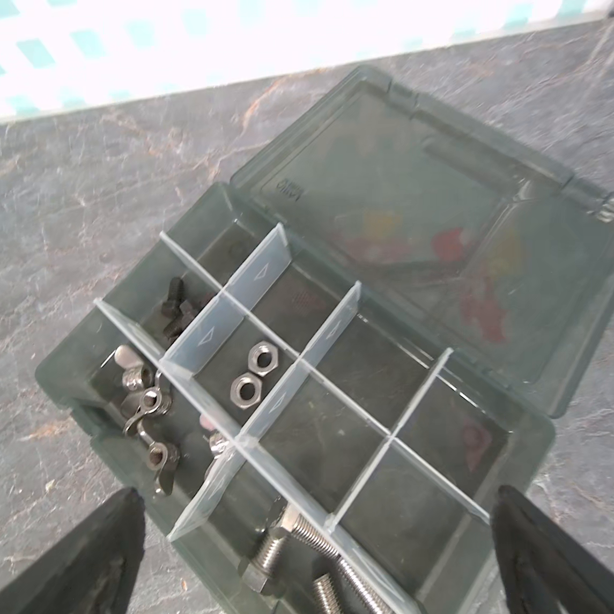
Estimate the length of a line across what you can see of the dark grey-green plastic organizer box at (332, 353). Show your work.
Actual size ≈ 40.6 cm
Opposite edges: (211, 591), (457, 111)
Apparent size = √((457 − 211)² + (591 − 111)²) = 539 px
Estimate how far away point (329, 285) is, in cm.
30.0
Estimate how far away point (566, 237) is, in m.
0.304
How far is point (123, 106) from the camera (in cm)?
41.0
